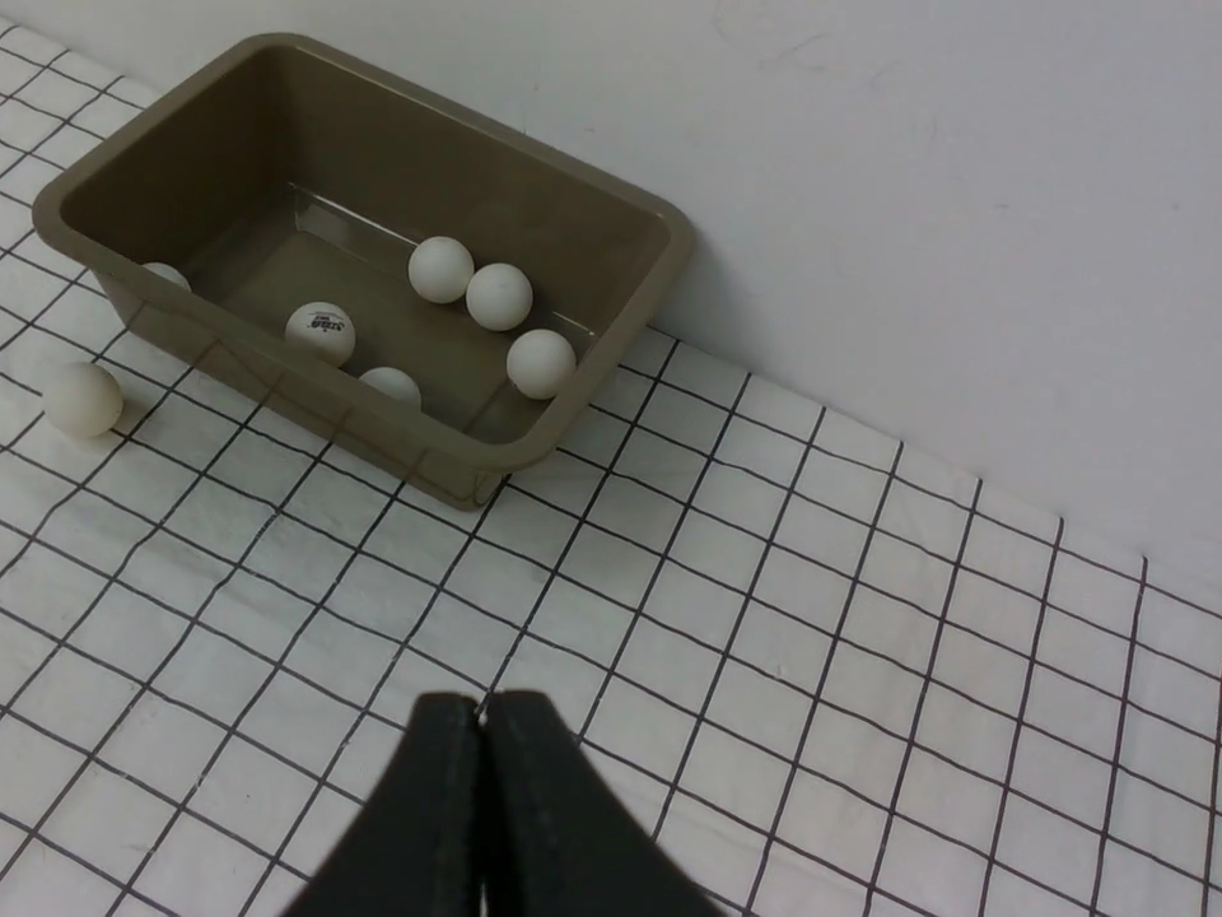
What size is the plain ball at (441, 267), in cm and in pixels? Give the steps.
Physical size ≈ 4.0 cm
Endpoints: (441, 237), (441, 303)
Apparent size = 303 − 237 = 66 px
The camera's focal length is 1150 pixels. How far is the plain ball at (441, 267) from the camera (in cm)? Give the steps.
Depth = focal length × physical size ÷ apparent size = 1150 × 4.0 ÷ 66 = 69.7 cm
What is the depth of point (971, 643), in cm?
61.2
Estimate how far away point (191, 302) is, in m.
0.584
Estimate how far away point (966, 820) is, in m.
0.549
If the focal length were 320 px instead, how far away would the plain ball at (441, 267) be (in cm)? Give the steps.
Depth = focal length × physical size ÷ apparent size = 320 × 4.0 ÷ 66 = 19.4 cm
